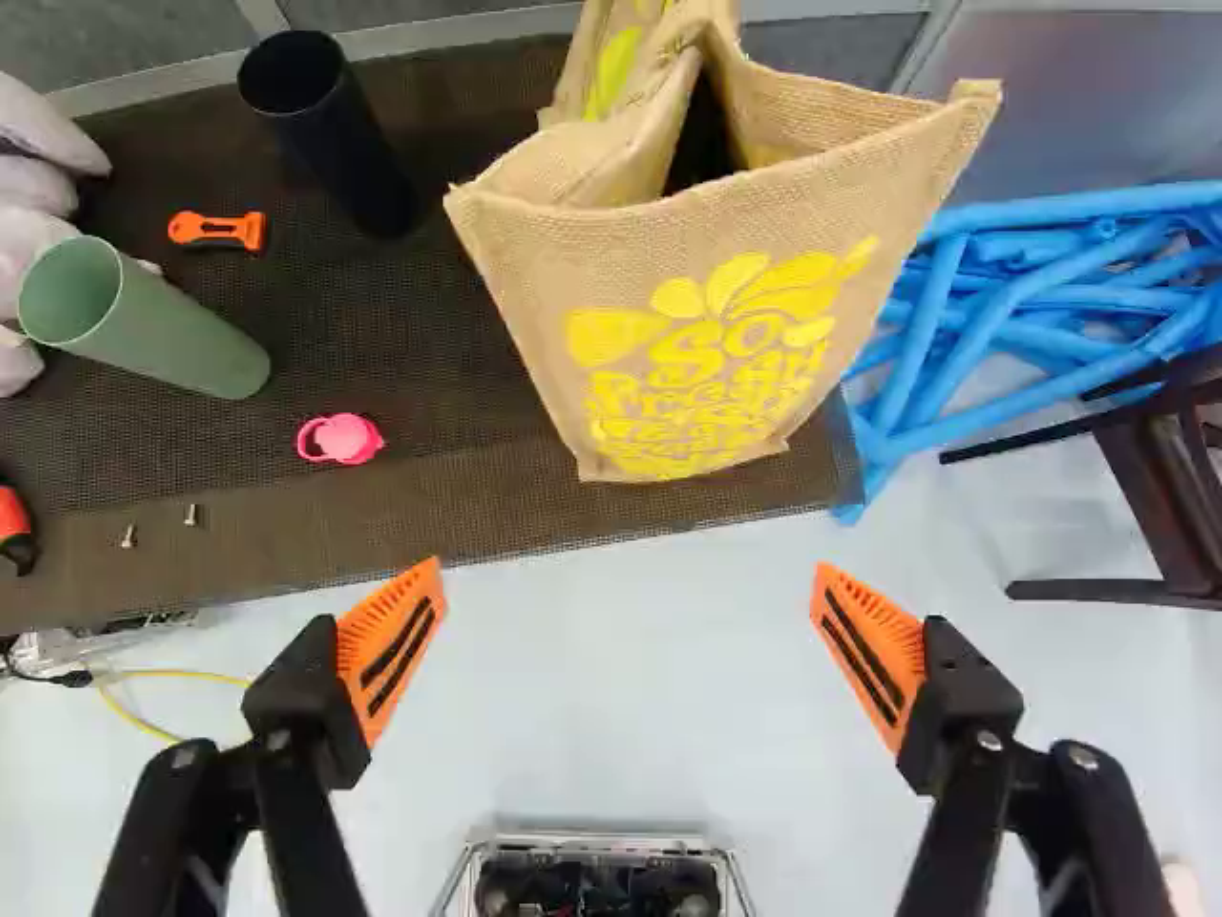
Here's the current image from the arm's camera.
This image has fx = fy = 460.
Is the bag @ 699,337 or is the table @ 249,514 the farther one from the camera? The table lies farther out.
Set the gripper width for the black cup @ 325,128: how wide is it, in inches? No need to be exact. I'd say 3in.
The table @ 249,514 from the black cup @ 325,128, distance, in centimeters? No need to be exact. My estimate is 36cm.
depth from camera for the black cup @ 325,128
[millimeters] It's 362mm away.
